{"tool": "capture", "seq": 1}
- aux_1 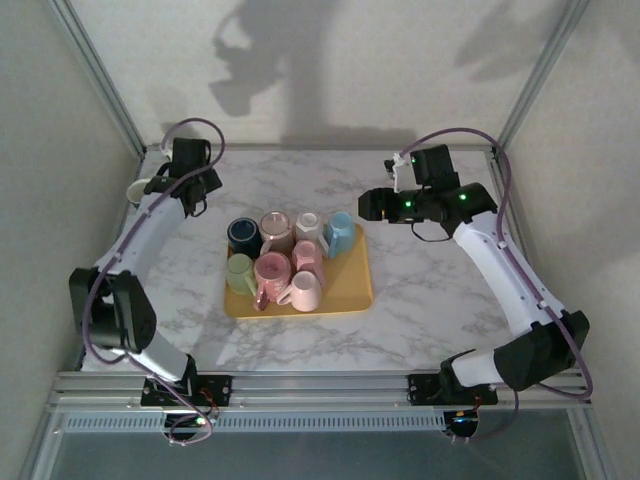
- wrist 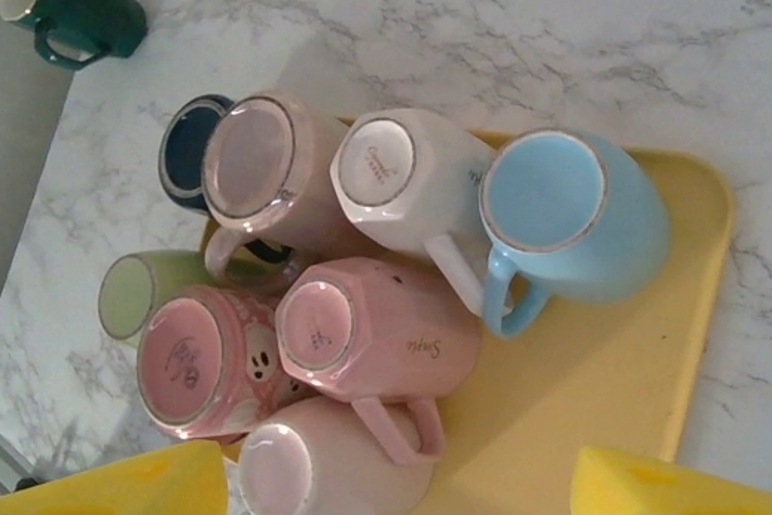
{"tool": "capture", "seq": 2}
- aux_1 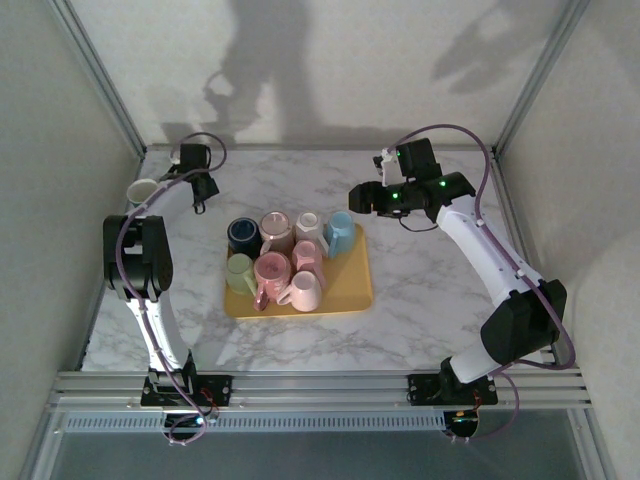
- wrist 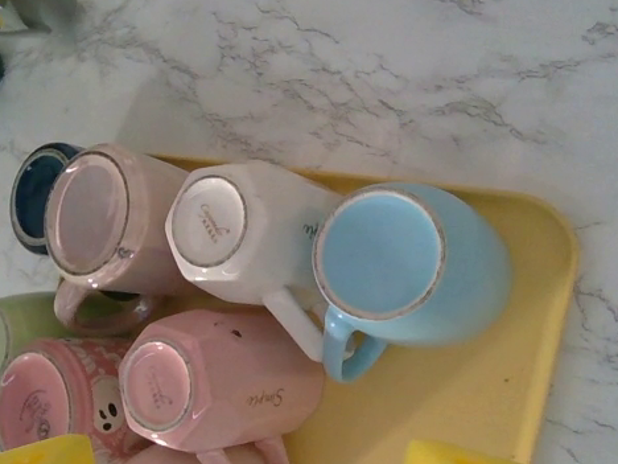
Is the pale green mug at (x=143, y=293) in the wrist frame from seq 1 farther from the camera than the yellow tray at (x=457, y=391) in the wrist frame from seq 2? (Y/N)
Y
